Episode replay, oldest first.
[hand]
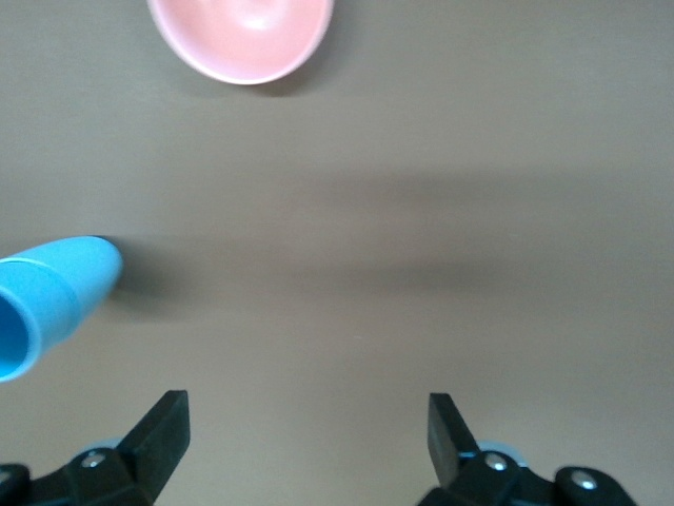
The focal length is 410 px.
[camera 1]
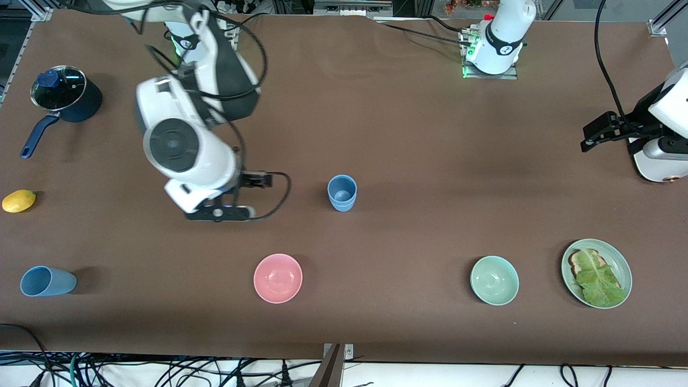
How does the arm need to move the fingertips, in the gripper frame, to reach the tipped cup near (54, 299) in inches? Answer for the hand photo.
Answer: 8.0 in left / 0.4 in up / 5.6 in forward.
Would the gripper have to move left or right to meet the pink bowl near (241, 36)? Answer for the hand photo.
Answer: Left.
